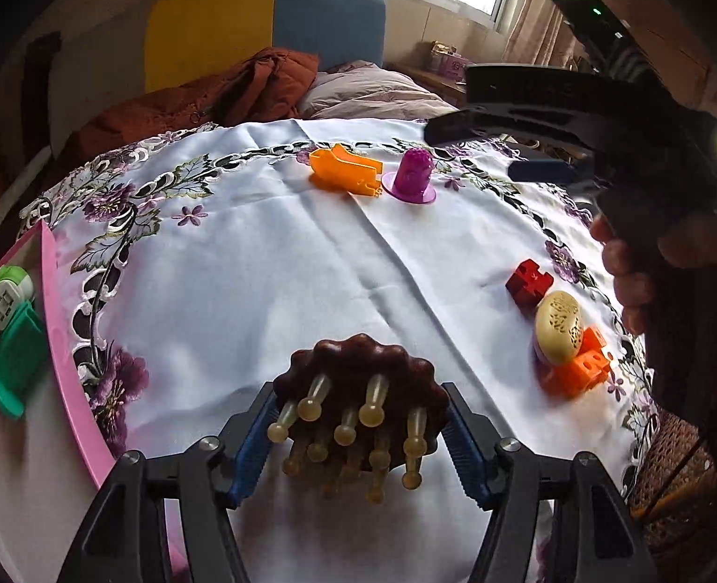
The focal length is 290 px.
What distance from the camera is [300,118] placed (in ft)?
1.690

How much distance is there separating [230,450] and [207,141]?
0.346m

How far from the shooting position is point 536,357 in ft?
0.544

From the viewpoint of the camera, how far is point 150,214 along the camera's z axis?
0.607 feet

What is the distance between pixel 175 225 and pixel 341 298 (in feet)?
0.450

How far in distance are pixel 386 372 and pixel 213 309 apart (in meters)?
0.110

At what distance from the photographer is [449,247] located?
22.2 centimetres

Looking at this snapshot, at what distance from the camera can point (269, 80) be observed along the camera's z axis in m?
0.463

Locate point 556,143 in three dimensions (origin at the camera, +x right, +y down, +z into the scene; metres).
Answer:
(0.090, -0.070, 0.097)

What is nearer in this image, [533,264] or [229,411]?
[229,411]

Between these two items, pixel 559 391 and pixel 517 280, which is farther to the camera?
pixel 517 280

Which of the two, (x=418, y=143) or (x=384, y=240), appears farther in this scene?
(x=418, y=143)

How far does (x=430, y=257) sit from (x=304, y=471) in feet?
0.537

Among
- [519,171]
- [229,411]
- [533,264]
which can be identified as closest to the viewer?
[229,411]

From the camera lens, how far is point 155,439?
9.5cm

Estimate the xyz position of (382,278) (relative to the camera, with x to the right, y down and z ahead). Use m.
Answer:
(0.016, -0.008, 0.185)

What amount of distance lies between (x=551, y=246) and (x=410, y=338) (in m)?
0.223

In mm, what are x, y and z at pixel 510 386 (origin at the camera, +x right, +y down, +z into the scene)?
(91, 55, 148)

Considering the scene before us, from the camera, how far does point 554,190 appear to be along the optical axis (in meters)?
0.382

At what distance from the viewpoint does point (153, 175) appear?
0.738ft

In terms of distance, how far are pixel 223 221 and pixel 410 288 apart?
0.143 m

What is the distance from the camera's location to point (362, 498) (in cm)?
10.0

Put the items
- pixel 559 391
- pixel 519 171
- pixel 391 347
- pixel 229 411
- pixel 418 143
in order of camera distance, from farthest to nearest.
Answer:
pixel 418 143 > pixel 519 171 > pixel 559 391 > pixel 229 411 > pixel 391 347
